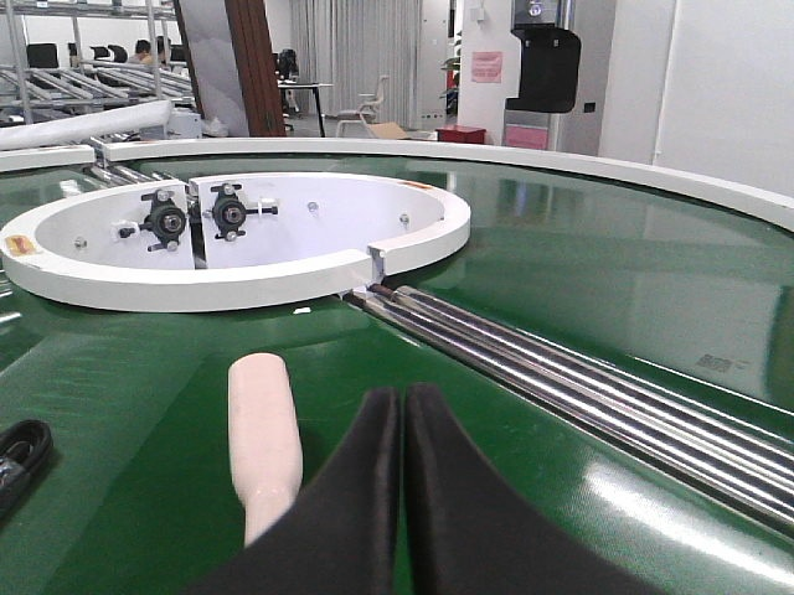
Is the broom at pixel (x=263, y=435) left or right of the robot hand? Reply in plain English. Relative to the gripper, the broom at pixel (x=263, y=435) is on the left.
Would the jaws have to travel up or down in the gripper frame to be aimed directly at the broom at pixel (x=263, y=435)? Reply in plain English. In the gripper's frame, the vertical direction toward the broom at pixel (x=263, y=435) is down.
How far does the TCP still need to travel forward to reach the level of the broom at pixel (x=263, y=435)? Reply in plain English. Along where the gripper points, the separation between its tips and the broom at pixel (x=263, y=435) is 7.0 in.
